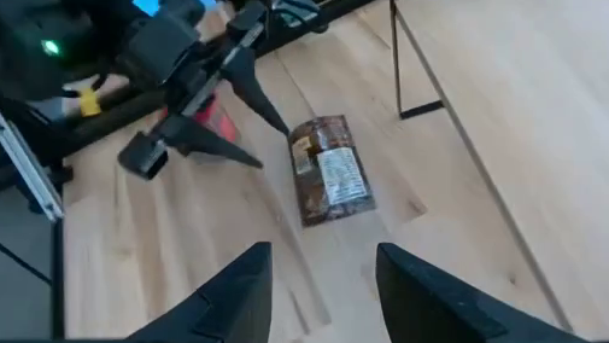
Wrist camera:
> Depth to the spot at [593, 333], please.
17.6 centimetres
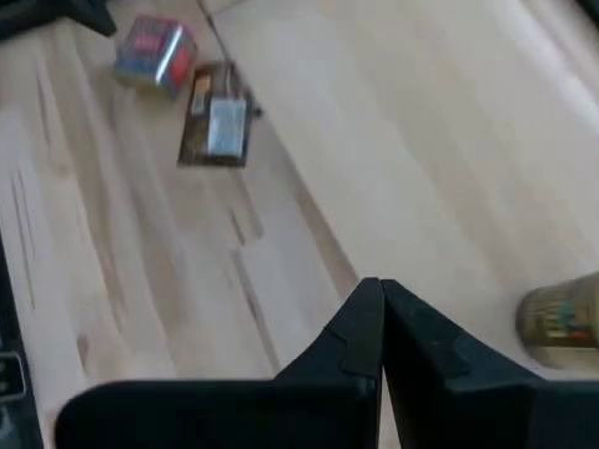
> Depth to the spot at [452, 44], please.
29.8 centimetres
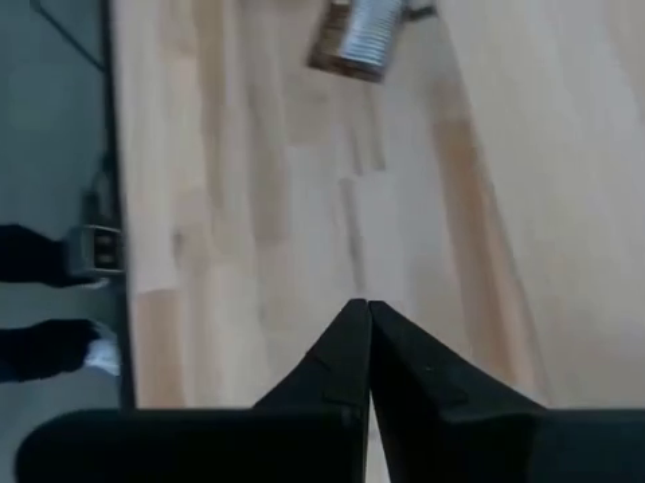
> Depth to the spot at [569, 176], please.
21.6 centimetres
